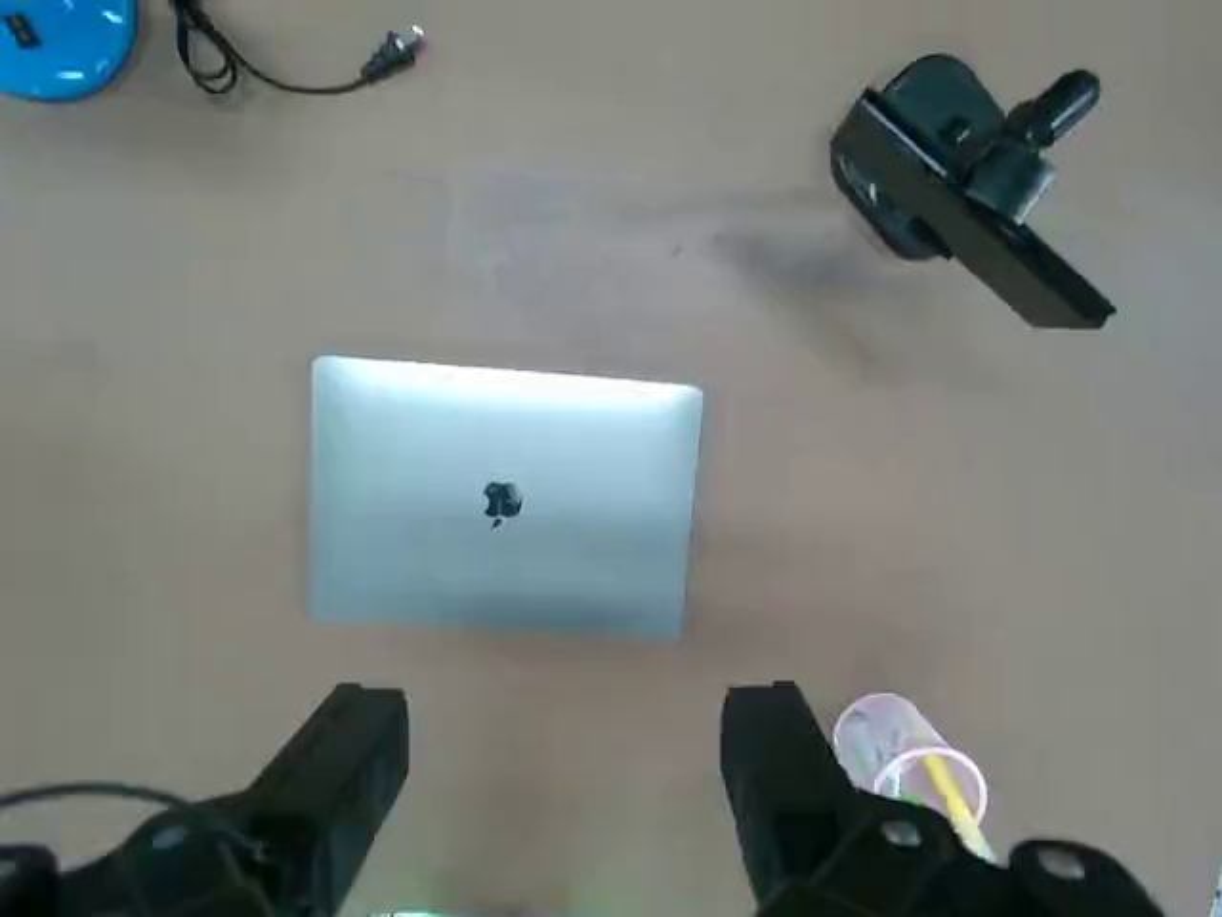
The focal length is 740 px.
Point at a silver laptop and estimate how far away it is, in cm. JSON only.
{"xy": [489, 497], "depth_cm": 58.9}
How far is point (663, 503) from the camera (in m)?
0.59
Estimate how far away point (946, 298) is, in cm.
59.1
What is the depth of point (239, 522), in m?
0.59
